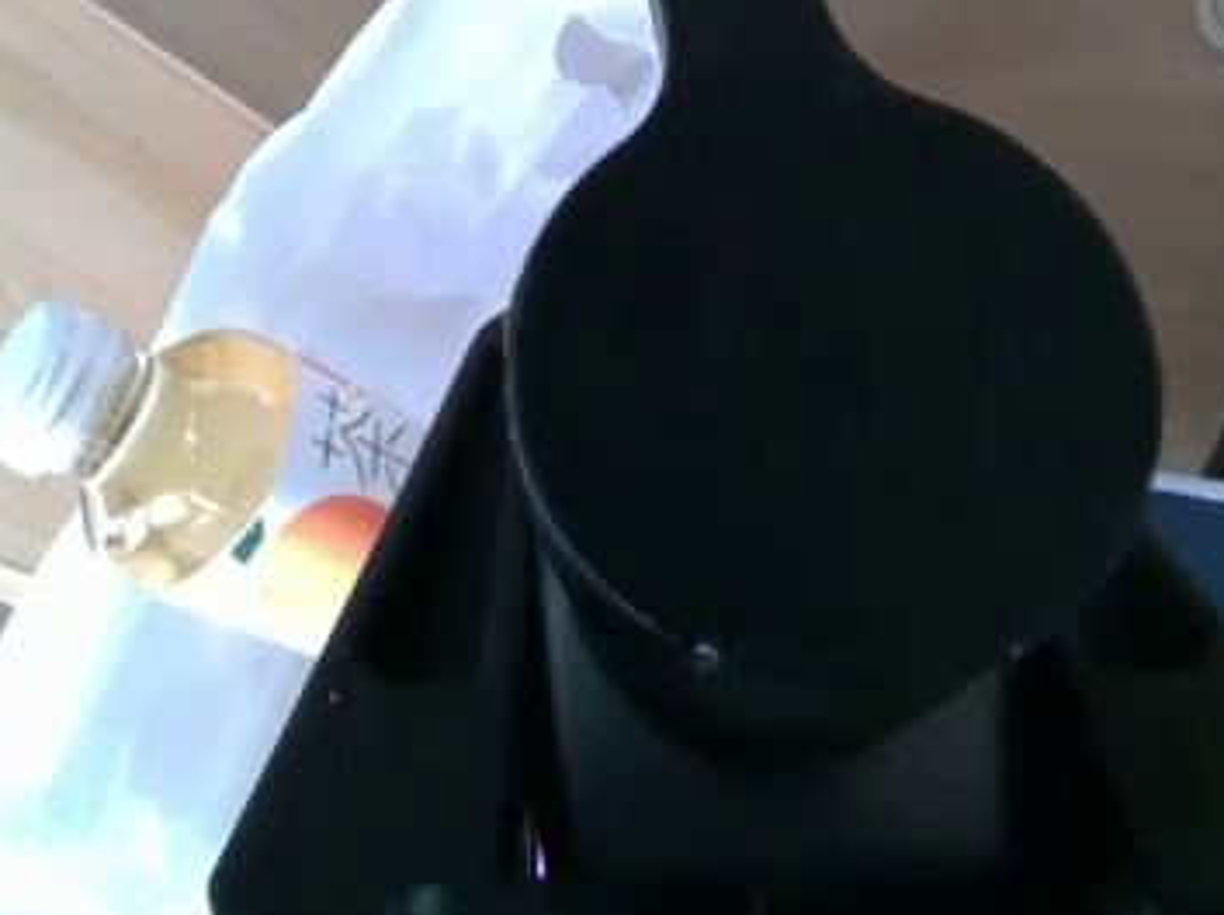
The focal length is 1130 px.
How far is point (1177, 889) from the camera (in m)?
0.067
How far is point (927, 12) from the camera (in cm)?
36.9
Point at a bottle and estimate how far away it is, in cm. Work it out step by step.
Position in the image: (237, 462)
Edges: (122, 570), (240, 335)
Span in the image = √((240 − 122)² + (570 − 335)²) = 263 px
Physical span ≈ 6.3 cm
Distance from the camera = focal length × physical span ÷ span in the image = 1130 × 6.3 ÷ 263 = 27.1 cm
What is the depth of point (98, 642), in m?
0.342
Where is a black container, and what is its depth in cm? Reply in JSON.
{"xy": [830, 445], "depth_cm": 5.7}
